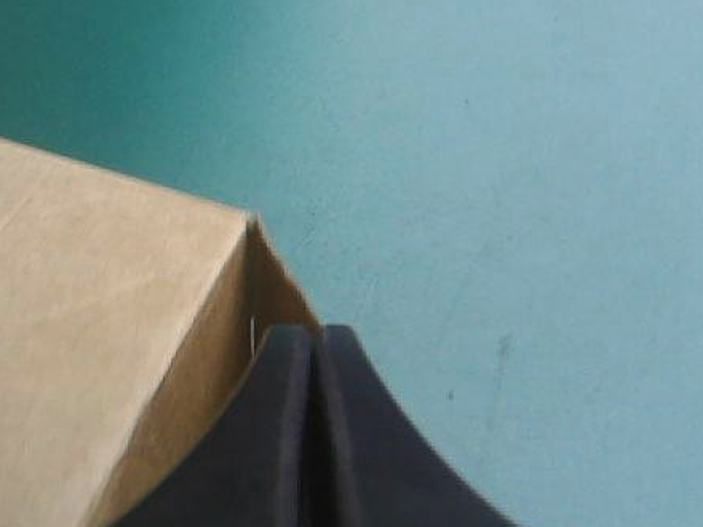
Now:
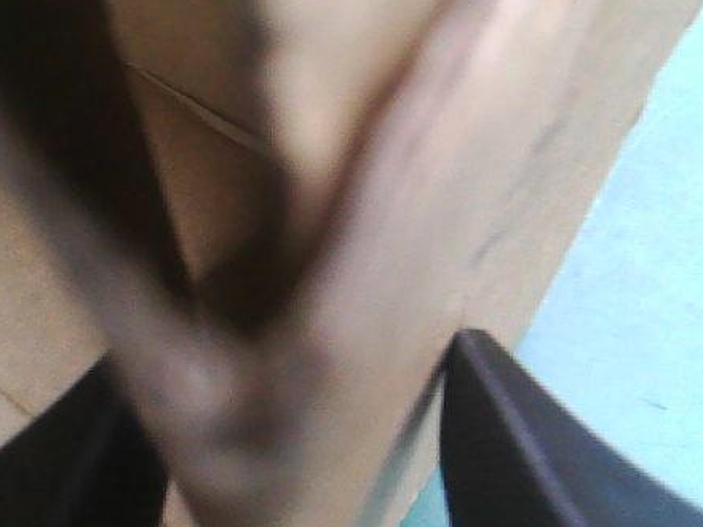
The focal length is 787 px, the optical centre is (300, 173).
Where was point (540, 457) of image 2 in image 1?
on the gripper
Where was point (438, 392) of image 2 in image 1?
on the gripper
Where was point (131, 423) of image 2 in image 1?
on the gripper
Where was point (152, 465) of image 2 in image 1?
on the gripper
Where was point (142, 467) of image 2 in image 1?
on the gripper
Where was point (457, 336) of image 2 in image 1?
on the gripper
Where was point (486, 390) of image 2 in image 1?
on the gripper
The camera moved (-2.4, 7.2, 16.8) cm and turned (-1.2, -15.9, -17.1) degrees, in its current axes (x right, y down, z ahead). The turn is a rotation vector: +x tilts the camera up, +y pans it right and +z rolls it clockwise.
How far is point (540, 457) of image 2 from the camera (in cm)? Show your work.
Same point in image 1: it moves with the camera, so can't triangulate
Depth by eye ≈ 8.3 cm
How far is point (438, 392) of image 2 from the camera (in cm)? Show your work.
Same point in image 1: it moves with the camera, so can't triangulate
Depth by eye ≈ 13.9 cm
